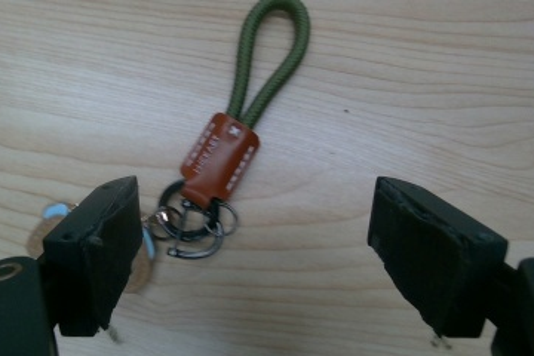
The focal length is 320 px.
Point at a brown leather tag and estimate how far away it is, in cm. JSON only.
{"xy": [220, 157], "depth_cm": 13.8}
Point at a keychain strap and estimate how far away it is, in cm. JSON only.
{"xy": [248, 36], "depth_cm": 14.5}
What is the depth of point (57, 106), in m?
0.154
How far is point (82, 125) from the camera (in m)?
0.153
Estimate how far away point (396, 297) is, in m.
0.143
